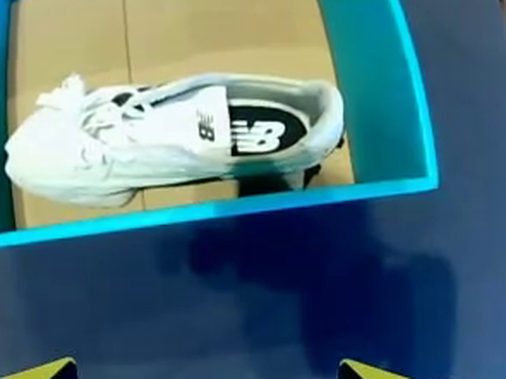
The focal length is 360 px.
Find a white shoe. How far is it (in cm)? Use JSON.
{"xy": [168, 139], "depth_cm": 24.5}
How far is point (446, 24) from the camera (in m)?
0.323
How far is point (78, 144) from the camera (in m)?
0.256
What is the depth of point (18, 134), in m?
0.283
